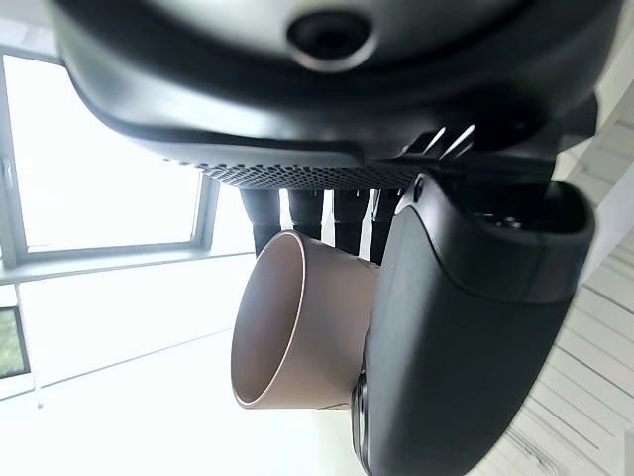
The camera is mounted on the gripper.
In this image, the depth of the spot at pixel <576, 117> is roughly 5.4 cm.
From the viewpoint of this photo, the spot at pixel <323, 385> is 10.8 cm away.
Relative to the camera, the spot at pixel <344, 396> sits at a depth of 11.2 cm.
Measured from the camera, the closer of the spot at pixel <349, 359> and the spot at pixel <573, 259> is the spot at pixel <573, 259>.
From the viewpoint, the spot at pixel <387, 255> is farther than the spot at pixel <340, 121> by approximately 2.4 cm.
